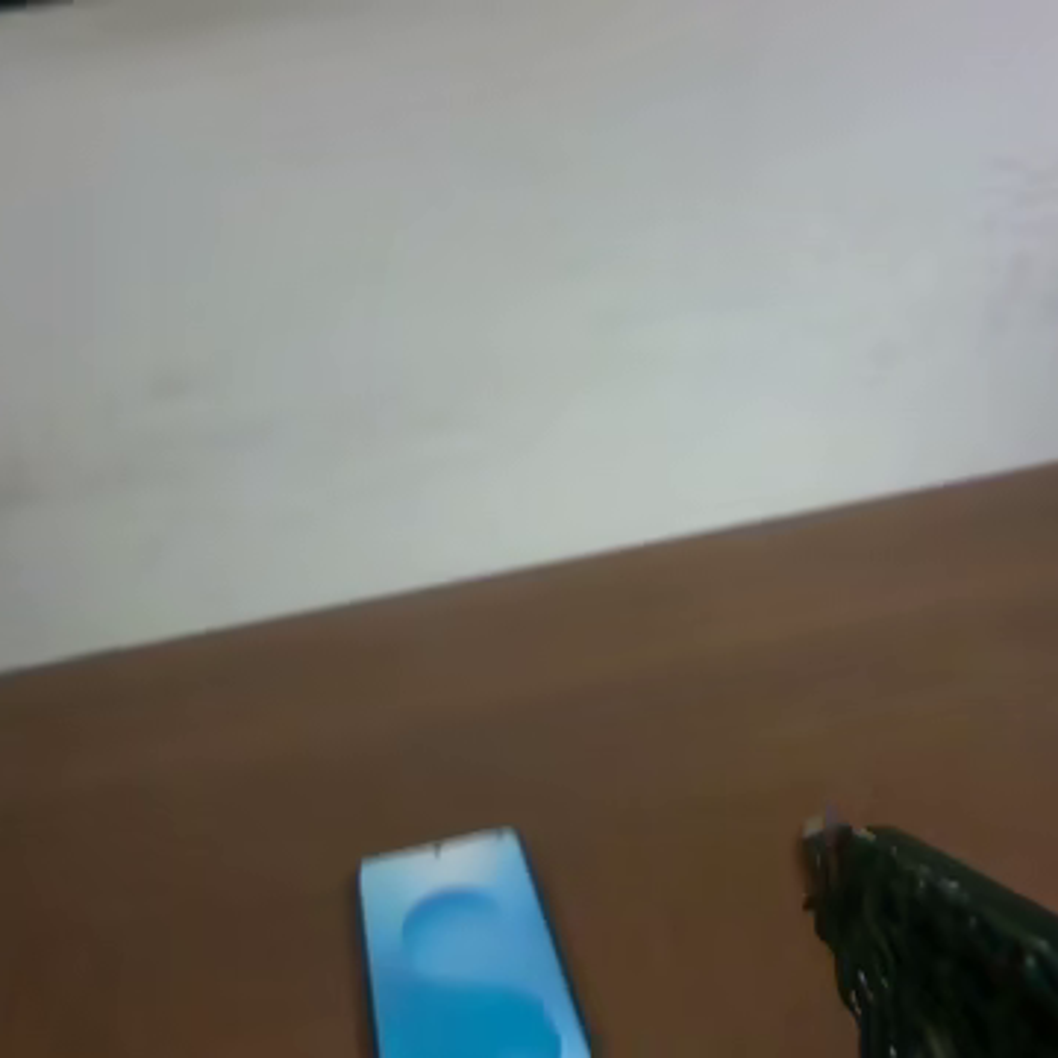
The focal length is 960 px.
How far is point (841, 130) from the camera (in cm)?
56.9
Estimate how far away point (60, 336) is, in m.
0.566
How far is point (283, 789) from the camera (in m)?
0.498
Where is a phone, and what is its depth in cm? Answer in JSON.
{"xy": [471, 997], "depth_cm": 36.5}
